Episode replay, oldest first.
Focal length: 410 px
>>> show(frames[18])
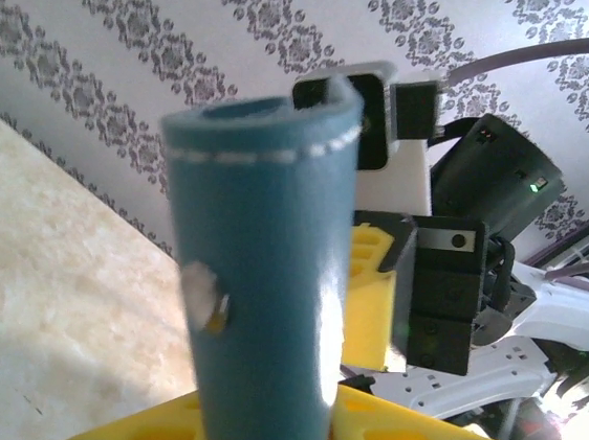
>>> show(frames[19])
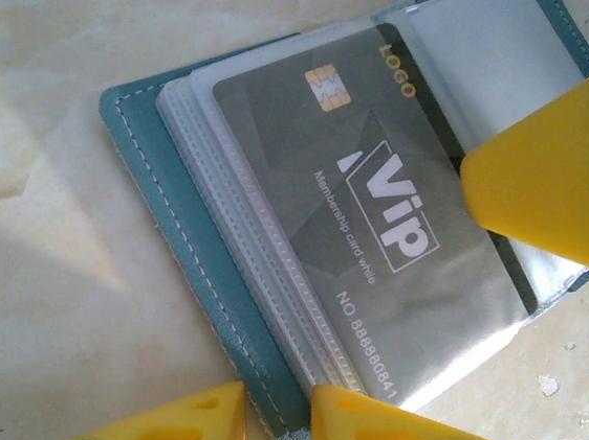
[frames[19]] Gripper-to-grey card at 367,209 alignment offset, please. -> For the TCP to aim directly at the grey card at 367,209, the required in-plane correction is 0.021 m to the right and 0.038 m up.
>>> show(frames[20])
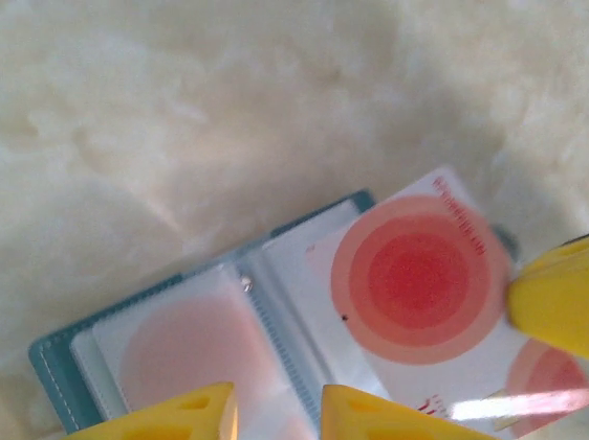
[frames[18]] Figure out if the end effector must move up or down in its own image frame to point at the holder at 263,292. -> To face the holder at 263,292 head-on, the arm should shift in its camera frame up.
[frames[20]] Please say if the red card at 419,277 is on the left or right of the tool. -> The red card at 419,277 lies to the gripper's right.
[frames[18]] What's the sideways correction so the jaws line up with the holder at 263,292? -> Laterally, the holder at 263,292 lies away from the gripper tips by 0.002 m to the left.
